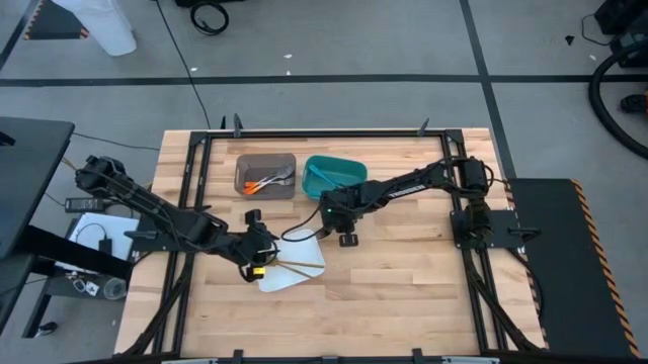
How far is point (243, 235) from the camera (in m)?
0.801
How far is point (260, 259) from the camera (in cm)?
82.7
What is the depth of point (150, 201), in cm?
69.4
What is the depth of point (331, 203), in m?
0.856
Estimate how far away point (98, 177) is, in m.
0.703
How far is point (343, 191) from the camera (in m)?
1.007
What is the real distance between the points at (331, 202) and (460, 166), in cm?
32.7
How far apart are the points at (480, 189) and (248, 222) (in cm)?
57.1
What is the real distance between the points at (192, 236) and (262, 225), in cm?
16.1
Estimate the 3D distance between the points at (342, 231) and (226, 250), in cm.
38.8
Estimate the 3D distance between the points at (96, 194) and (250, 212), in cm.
34.3
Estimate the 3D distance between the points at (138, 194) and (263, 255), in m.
0.327
